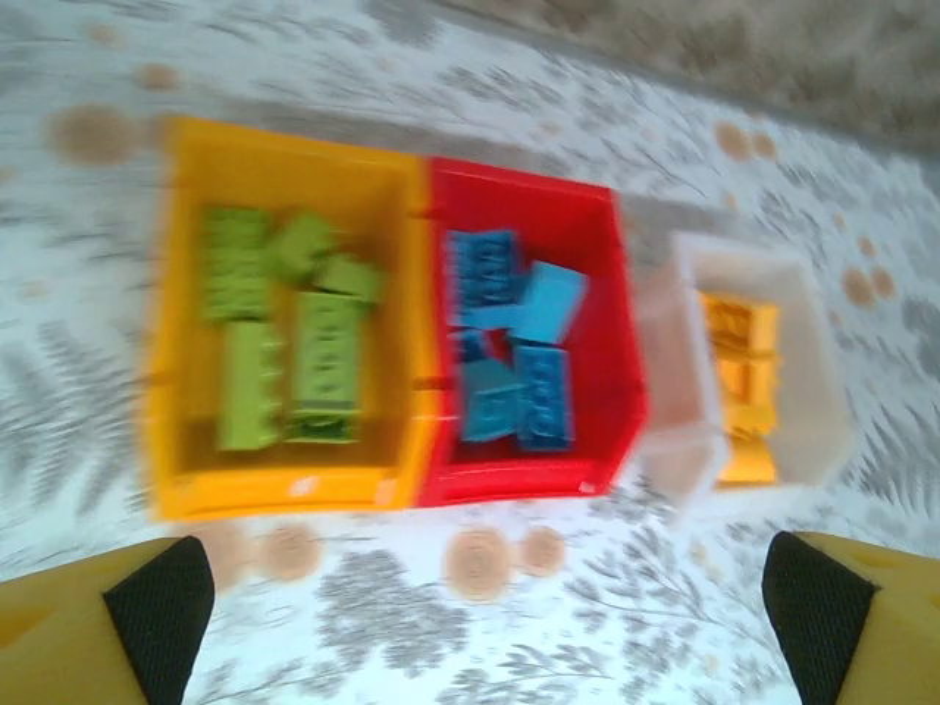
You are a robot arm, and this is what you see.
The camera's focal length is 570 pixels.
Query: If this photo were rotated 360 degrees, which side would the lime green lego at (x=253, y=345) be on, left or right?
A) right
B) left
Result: B
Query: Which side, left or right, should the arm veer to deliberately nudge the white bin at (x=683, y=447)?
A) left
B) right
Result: B
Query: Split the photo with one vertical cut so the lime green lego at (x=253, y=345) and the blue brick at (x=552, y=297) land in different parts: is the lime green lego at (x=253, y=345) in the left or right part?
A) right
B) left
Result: B
